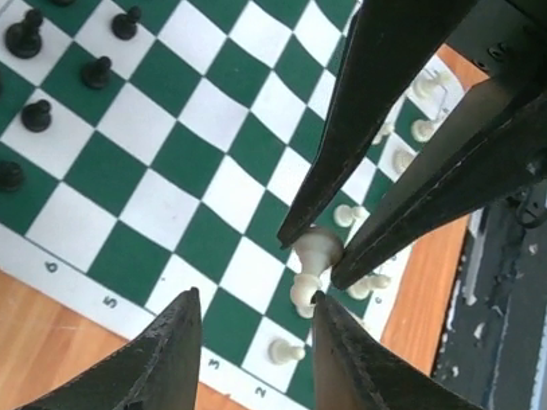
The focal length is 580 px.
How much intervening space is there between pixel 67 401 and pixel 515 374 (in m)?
0.489

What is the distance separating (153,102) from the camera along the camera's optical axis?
35.3 centimetres

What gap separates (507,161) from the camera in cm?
13.0

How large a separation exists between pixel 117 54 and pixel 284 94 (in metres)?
0.119

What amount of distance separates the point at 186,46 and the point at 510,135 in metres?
0.283

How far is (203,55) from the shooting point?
380 millimetres

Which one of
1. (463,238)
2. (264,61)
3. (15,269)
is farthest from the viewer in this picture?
(463,238)

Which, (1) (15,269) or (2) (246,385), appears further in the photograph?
(2) (246,385)

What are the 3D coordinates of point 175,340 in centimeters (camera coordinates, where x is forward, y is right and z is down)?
(10.7, -1.8, 2.5)

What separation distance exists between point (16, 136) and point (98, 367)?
246 mm

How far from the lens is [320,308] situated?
0.128 metres

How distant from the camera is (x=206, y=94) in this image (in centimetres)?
37.5

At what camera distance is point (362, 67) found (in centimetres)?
13.1

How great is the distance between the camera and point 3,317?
11.26 inches

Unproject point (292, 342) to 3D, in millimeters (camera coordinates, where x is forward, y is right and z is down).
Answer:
(375, 12, 90)

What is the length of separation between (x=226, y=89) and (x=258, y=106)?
1.00 inches

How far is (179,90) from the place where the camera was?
364 millimetres

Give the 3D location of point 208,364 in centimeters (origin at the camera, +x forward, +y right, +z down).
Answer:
(34.0, -3.9, 9.5)

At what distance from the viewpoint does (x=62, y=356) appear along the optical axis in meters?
0.298

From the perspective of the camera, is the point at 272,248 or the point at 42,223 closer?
the point at 42,223

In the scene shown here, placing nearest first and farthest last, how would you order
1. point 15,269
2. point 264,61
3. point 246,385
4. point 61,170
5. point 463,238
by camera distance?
point 15,269 → point 61,170 → point 246,385 → point 264,61 → point 463,238

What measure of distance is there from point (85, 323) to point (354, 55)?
0.770 ft

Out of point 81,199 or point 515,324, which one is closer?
point 81,199
